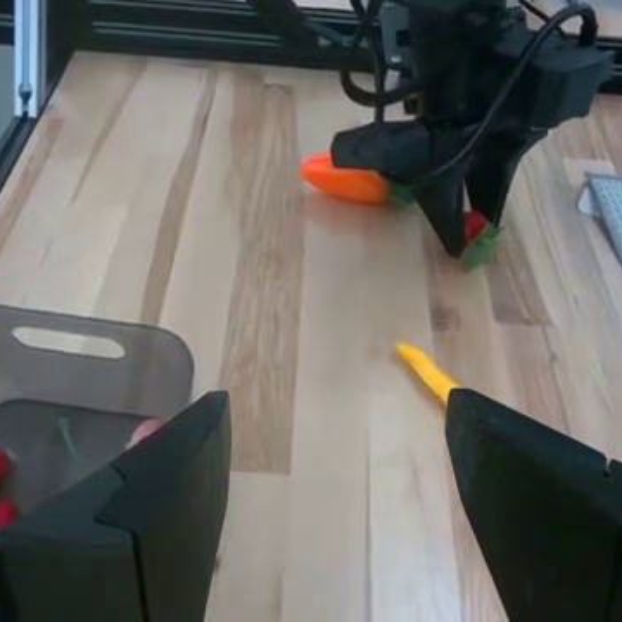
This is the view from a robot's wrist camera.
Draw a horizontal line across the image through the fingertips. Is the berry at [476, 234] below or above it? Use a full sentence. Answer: The berry at [476, 234] appears above the fingertips in the image.
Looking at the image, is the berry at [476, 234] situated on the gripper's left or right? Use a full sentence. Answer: The lateral correction needed for the berry at [476, 234] is to the right.
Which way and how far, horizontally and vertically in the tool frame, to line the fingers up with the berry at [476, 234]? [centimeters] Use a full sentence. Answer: The alignment correction needed for the berry at [476, 234] in gripper coordinates is 11.9 cm to the right and 2.8 cm down.
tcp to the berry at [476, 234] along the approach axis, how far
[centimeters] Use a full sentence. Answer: Depth-wise, along the approach, the berry at [476, 234] lies in front of the fingers by 28.5 cm.
